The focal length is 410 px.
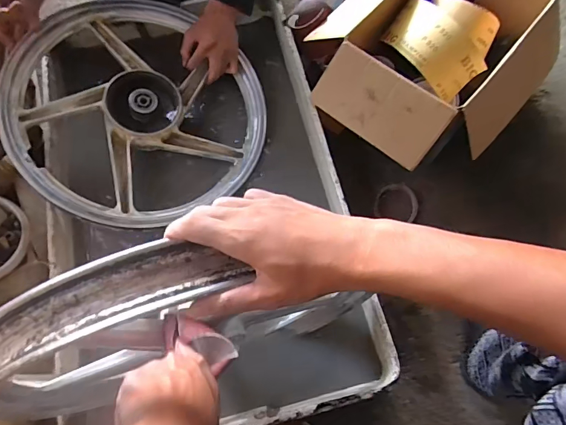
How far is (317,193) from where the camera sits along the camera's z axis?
0.842m

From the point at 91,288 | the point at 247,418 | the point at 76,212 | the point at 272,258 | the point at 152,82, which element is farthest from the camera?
the point at 152,82

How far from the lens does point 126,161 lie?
2.413 ft

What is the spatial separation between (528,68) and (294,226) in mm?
673

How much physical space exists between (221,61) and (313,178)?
0.289 meters

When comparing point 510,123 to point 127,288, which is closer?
point 127,288

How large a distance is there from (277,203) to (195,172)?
0.497 m

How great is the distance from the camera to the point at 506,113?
28.75 inches

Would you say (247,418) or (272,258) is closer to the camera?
(272,258)

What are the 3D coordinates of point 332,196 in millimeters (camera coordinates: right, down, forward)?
(85, -28, 703)

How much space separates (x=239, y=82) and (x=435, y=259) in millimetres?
669

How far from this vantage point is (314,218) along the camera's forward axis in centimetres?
29.7

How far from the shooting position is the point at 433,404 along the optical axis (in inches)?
26.58

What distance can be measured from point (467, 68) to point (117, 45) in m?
0.644

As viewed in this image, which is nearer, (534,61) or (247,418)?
(247,418)

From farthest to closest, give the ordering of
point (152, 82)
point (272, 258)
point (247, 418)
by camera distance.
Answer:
point (152, 82) → point (247, 418) → point (272, 258)

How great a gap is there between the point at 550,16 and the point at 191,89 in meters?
0.670

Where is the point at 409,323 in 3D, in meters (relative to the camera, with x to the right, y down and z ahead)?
(0.215, 0.189, 0.698)

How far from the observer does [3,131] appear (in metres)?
0.672

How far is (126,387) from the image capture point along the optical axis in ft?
1.131

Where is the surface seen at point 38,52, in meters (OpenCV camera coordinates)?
(-0.428, -0.281, 0.733)

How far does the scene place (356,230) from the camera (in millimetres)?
284

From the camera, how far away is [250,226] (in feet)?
0.952
